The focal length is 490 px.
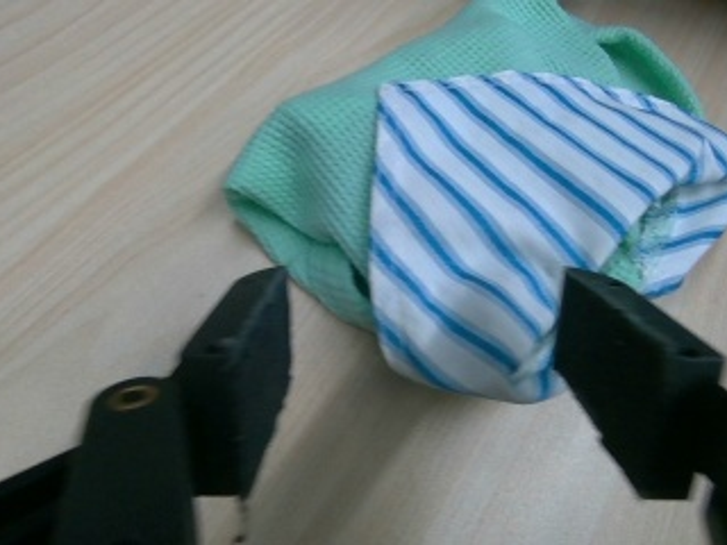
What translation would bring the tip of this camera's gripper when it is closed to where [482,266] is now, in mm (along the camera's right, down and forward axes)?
(14, -9, 1)

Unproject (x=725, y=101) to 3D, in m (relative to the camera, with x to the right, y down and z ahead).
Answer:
(0.165, -0.078, 0.217)

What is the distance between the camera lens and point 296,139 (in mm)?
140

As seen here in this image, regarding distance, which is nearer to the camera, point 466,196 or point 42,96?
point 466,196

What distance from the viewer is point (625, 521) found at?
0.141 m

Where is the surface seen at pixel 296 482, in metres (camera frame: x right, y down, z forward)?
(-0.018, 0.058, 0.135)

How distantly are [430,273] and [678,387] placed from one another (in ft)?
0.188

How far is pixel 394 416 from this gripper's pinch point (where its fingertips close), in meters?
0.048

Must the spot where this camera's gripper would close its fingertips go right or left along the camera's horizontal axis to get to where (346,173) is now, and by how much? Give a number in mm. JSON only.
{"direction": "left", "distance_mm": 18}

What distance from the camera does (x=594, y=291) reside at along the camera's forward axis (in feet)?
0.279

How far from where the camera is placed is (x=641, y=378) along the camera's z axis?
0.236 ft

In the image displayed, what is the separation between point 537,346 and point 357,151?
0.228ft

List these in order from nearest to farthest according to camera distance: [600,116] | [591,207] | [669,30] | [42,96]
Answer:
[591,207] → [600,116] → [42,96] → [669,30]

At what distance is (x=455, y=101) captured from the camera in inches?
5.84

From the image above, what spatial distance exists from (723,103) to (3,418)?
0.296 m

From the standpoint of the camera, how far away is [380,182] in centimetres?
12.7

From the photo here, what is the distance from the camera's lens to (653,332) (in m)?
0.072

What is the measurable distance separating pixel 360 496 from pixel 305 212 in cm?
8.4

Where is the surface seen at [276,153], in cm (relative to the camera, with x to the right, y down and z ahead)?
(-2.6, -3.5, 14.7)

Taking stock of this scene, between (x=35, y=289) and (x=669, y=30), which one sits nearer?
(x=35, y=289)

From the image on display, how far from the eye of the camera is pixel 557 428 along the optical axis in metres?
0.149

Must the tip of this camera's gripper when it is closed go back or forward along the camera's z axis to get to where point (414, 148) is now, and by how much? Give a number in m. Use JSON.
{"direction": "forward", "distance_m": 0.020}

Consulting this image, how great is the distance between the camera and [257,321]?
3.14 inches

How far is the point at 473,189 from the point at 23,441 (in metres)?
0.134

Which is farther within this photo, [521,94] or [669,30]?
[669,30]

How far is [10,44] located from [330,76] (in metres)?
0.116

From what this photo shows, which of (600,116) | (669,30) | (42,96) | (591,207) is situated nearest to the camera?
(591,207)
